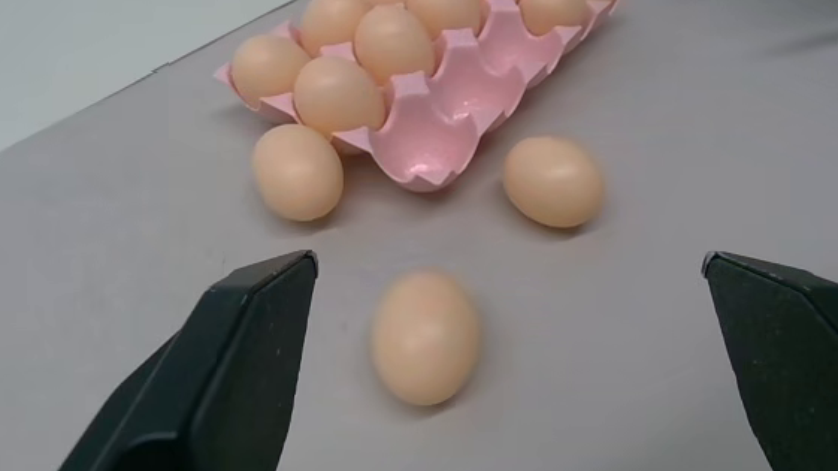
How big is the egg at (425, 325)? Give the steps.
Physical size ≈ 4.6 cm
Opposite edges: (425, 271), (425, 404)
Size in pixels = 404 − 271 = 133 px
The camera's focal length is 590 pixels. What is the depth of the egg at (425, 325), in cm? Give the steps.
Depth = focal length × physical size / size in pixels = 590 × 4.6 / 133 = 20.4 cm
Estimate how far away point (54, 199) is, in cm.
27.0
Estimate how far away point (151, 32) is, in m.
0.36
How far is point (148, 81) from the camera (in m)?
0.33
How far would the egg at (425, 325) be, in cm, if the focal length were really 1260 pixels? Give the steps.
Depth = focal length × physical size / size in pixels = 1260 × 4.6 / 133 = 43.6 cm
